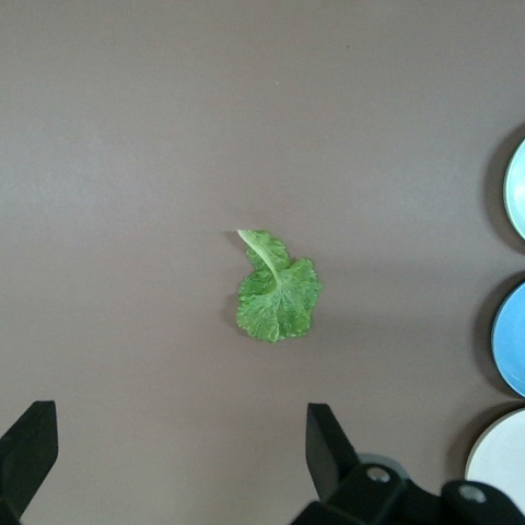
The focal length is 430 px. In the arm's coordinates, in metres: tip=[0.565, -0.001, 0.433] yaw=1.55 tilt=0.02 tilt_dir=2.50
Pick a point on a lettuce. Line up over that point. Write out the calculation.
Lettuce: pixel (278, 295)
Where the gripper would land: (198, 288)
Error right in the image ≈ 0.110 m
Error up in the image ≈ -0.009 m
Image right, in the arm's axes = (cos(yaw), sin(yaw)) = (cos(1.55), sin(1.55)) = (0.021, 1.000)
Image up, in the arm's axes = (-sin(yaw), cos(yaw)) = (-1.000, 0.021)
Move = error right × image right + error up × image up = 0.110 × (0.021, 1.000) + (-0.009) × (-1.000, 0.021) = (0.011, 0.110) m
New position = tip + move = (0.565, -0.001) + (0.011, 0.110) = (0.576, 0.109) m
Distance to move = √(0.011² + 0.110²) = 0.111 m
Already lined up (within 0.02 m)? 0.111 ≥ 0.02, so no
